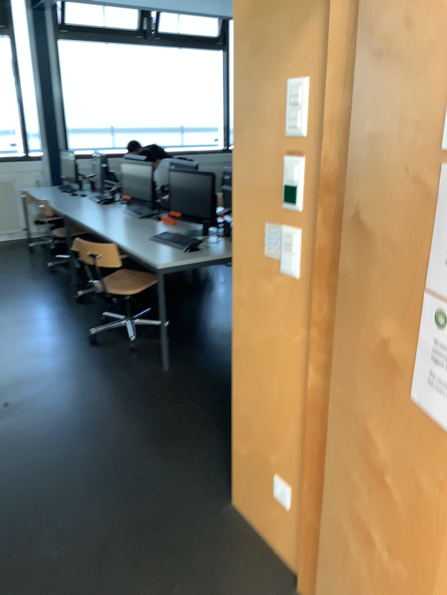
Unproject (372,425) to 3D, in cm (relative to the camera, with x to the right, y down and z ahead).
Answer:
(32, 28, 105)

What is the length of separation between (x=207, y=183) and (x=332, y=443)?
2687mm

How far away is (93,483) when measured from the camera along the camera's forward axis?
7.41 feet

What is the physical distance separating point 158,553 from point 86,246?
2.19 metres

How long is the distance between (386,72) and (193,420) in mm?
2197

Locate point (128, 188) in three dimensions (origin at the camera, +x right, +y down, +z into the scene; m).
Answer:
(-0.92, -1.00, 4.85)

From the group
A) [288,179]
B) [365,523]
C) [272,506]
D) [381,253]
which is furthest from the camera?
[272,506]

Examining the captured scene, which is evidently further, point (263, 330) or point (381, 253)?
point (263, 330)

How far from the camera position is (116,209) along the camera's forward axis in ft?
15.8

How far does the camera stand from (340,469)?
121 cm

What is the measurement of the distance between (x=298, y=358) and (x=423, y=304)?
65cm

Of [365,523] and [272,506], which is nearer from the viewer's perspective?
[365,523]

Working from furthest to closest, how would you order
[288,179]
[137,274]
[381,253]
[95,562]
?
1. [137,274]
2. [95,562]
3. [288,179]
4. [381,253]

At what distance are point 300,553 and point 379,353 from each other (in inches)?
34.8

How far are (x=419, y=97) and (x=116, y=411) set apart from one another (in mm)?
2428

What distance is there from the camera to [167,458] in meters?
2.43

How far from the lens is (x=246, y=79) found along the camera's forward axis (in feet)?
4.82

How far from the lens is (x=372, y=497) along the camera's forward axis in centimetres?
106

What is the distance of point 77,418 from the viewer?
9.04ft

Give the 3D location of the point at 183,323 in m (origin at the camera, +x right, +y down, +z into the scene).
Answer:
(-0.32, 0.27, 4.14)

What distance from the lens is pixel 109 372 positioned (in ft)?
10.8

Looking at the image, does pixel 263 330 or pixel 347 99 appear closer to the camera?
pixel 347 99

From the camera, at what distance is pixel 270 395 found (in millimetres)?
1643
